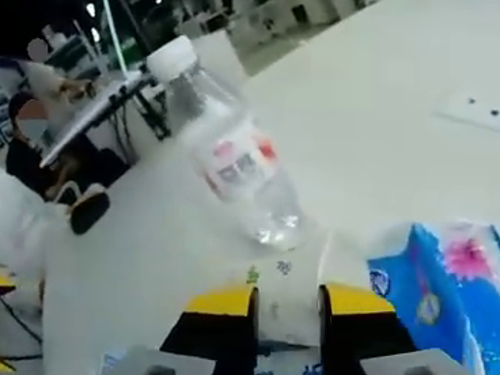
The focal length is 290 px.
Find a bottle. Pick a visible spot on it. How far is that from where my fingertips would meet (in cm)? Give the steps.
Where the fingertips would meet: pixel (306, 272), depth ≈ 12.8 cm
Bottle: pixel (213, 124), depth ≈ 17.6 cm
Forward = object depth - fingertip depth = 17.6 - 12.8 = 4.8 cm
Right of the fingertips ≈ -5.4 cm
Down from the fingertips ≈ -7.4 cm
Total distance = √(forward² + right² + down²) = √(4.8² + (-5.4)² + (-7.4)²) = 10.3 cm
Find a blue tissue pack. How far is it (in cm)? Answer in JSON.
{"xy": [451, 286], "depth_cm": 12.1}
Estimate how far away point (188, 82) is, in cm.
16.9
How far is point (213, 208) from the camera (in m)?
0.32
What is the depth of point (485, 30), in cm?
38.8
